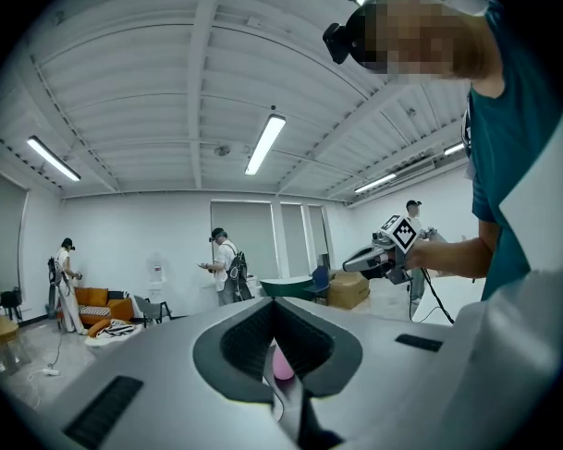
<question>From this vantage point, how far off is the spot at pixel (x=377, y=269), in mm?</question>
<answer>300</answer>
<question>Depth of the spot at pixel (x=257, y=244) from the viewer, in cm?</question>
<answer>356.3</answer>
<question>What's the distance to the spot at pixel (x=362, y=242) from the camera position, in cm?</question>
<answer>520.7</answer>
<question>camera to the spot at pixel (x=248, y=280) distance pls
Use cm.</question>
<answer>261.1</answer>
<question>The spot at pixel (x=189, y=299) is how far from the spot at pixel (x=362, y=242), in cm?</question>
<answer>604.5</answer>
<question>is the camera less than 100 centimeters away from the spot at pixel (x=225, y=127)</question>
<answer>no</answer>
